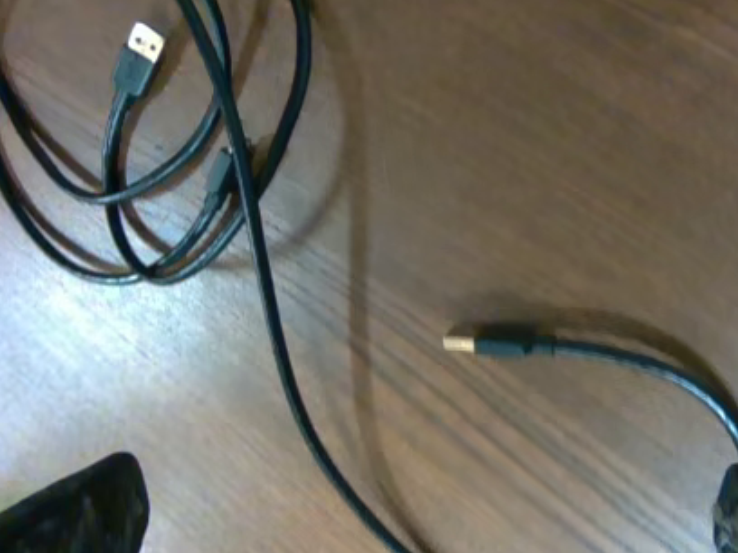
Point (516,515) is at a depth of 8.8 inches.
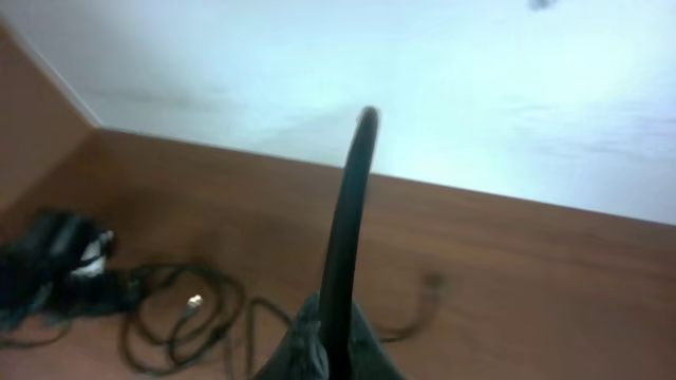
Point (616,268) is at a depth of 19.4 inches.
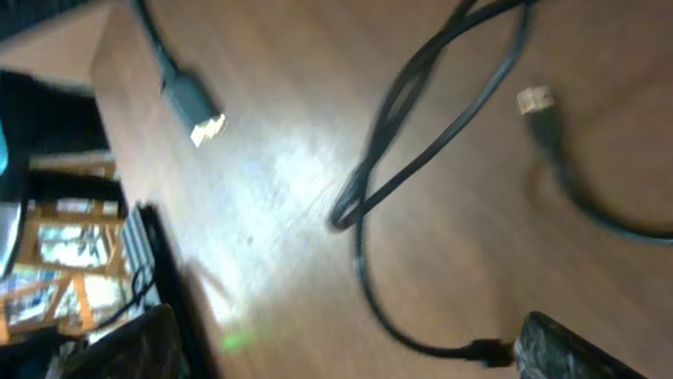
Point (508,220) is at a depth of 9.3 inches.
